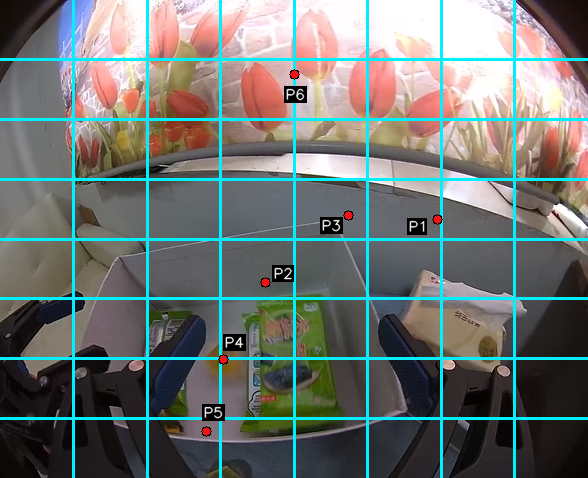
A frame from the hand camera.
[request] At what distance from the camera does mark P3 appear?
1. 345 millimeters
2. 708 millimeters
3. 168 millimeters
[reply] 1. 345 millimeters
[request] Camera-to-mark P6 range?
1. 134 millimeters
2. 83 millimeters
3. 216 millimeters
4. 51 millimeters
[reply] 3. 216 millimeters
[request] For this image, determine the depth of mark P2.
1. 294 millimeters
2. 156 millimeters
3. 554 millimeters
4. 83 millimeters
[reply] 1. 294 millimeters
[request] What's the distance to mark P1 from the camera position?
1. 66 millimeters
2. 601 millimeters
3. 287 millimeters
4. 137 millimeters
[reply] 3. 287 millimeters
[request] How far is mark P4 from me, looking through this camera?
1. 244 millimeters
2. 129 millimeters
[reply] 1. 244 millimeters
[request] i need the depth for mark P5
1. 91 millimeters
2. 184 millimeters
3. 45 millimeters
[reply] 2. 184 millimeters
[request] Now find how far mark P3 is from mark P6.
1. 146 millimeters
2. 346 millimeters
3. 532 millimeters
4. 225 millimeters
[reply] 4. 225 millimeters
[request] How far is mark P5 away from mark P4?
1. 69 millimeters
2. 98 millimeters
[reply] 2. 98 millimeters
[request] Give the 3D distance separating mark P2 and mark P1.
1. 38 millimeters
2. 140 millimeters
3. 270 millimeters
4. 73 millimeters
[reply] 3. 270 millimeters
